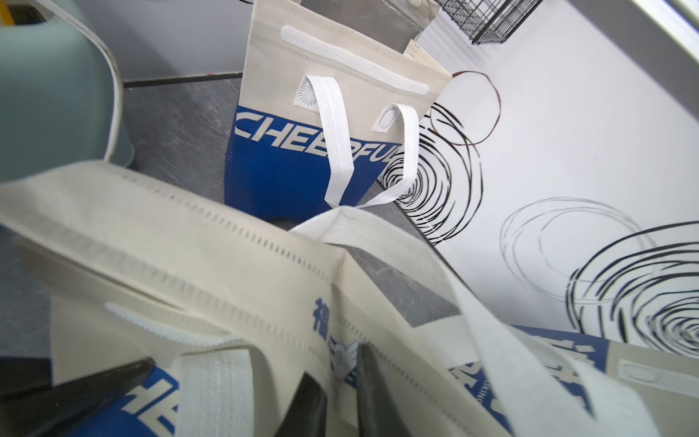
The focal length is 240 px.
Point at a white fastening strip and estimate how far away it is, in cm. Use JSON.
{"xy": [295, 37], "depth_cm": 17.6}
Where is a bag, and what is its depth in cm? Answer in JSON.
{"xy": [321, 76], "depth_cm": 20.4}
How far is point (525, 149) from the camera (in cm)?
41.0
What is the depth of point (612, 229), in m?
0.382
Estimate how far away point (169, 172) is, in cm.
34.9
